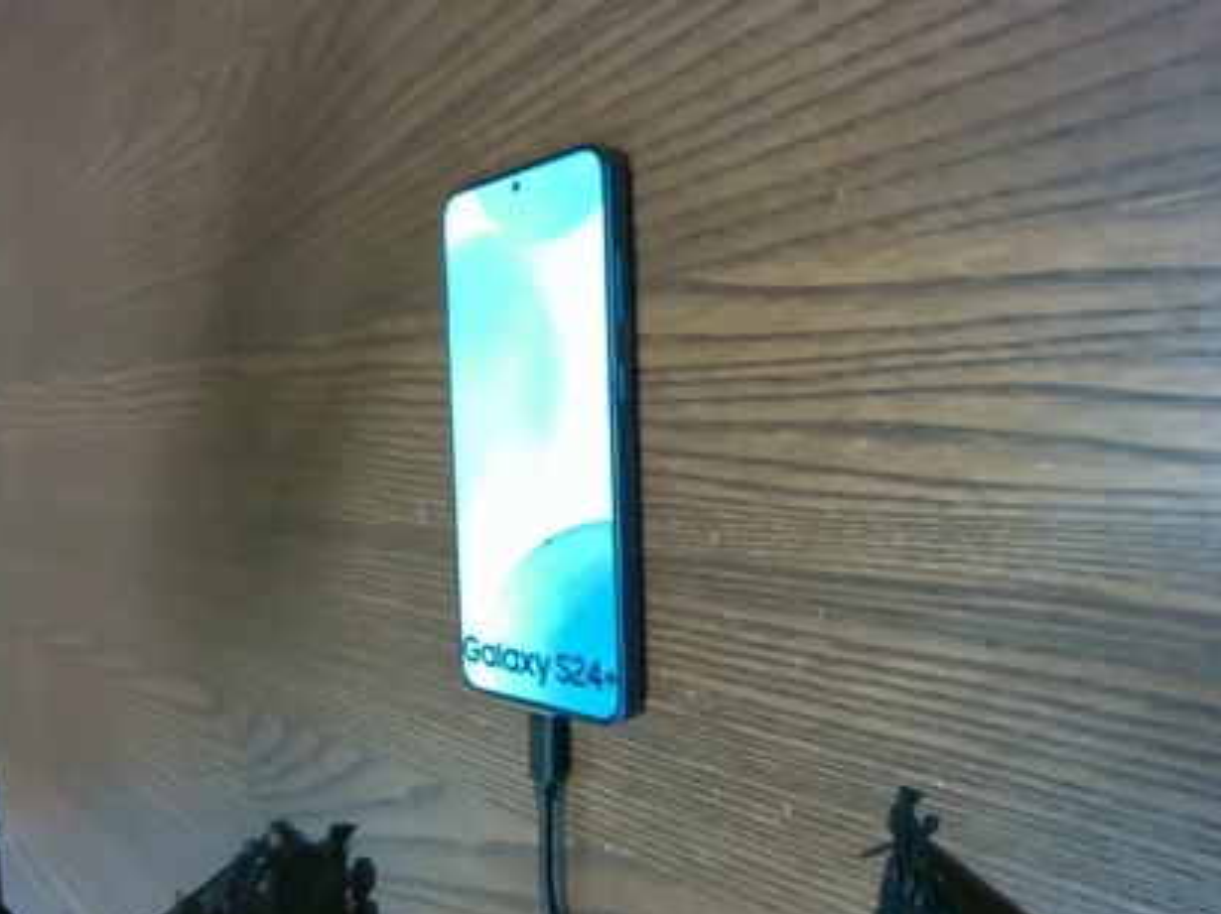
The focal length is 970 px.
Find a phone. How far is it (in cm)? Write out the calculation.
Position in the image: (540, 278)
Edges: (533, 164), (555, 711)
Span in pixels = sqrt((555 - 533)**2 + (711 - 164)**2) = 547 px
Physical span ~ 15.6 cm
Depth = focal length * physical span / span in pixels = 970 * 15.6 / 547 = 27.7 cm
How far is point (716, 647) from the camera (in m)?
0.25
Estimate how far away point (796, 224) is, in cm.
22.4
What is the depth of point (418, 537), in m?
0.34
